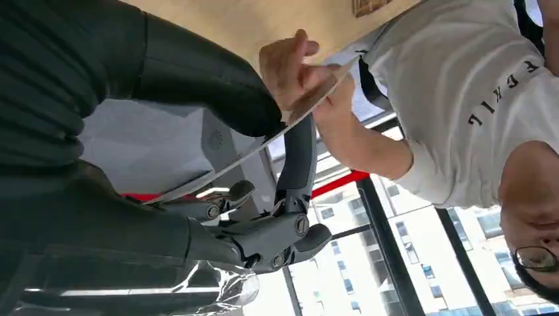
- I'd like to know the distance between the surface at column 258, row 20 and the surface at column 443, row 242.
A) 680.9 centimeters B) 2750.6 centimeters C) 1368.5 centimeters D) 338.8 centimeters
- D) 338.8 centimeters
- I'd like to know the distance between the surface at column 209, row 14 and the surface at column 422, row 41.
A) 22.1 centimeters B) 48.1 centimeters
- B) 48.1 centimeters
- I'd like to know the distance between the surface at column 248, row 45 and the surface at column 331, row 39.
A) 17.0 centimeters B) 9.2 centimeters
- A) 17.0 centimeters
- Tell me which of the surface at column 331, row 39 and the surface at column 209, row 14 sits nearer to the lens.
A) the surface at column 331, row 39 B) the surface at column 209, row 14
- B) the surface at column 209, row 14
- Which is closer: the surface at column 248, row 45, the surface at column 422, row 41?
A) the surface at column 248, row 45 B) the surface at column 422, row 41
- A) the surface at column 248, row 45
